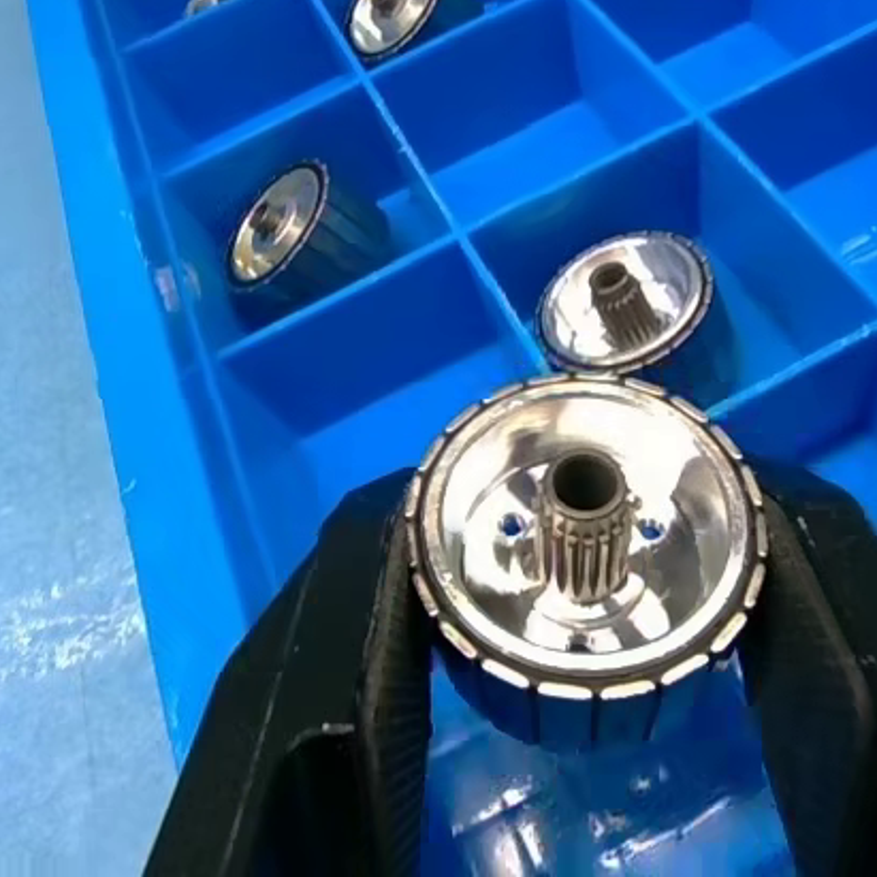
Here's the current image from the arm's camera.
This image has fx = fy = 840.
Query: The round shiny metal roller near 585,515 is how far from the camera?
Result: About 84 millimeters from the camera.
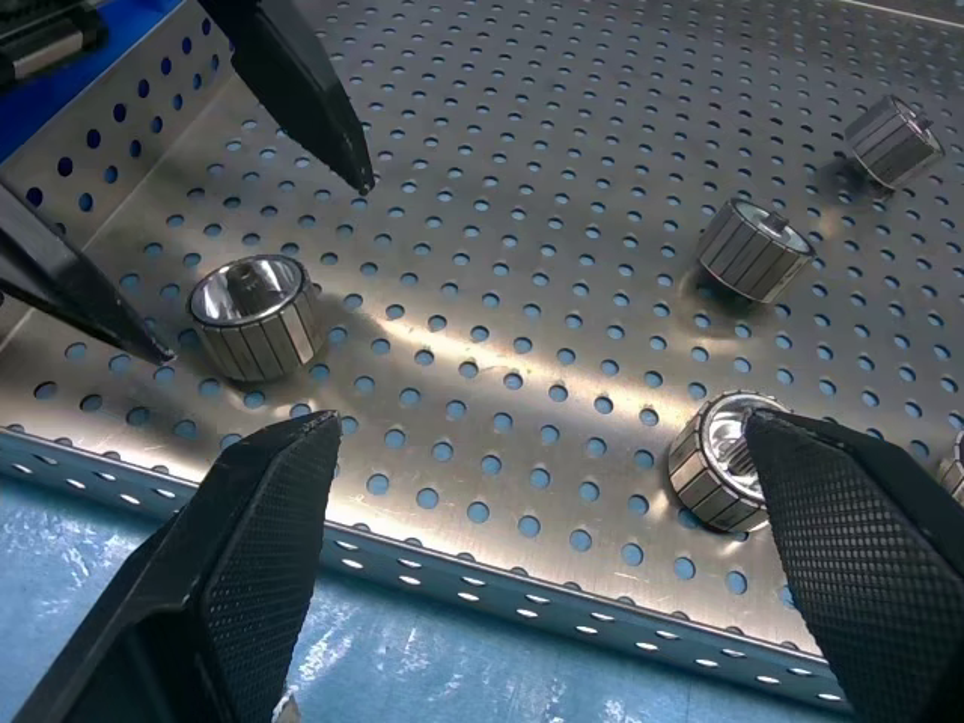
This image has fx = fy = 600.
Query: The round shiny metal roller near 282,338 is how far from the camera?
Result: About 184 millimeters from the camera.
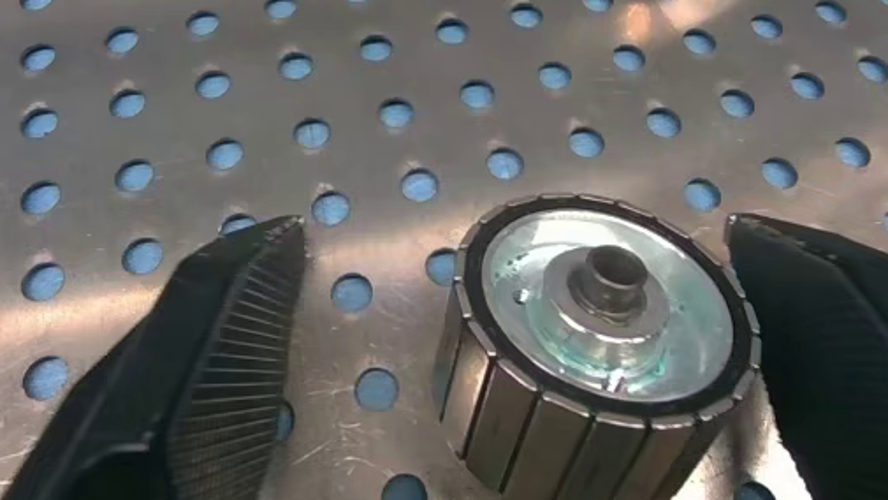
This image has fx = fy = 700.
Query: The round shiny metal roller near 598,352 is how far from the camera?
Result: About 85 millimeters from the camera.
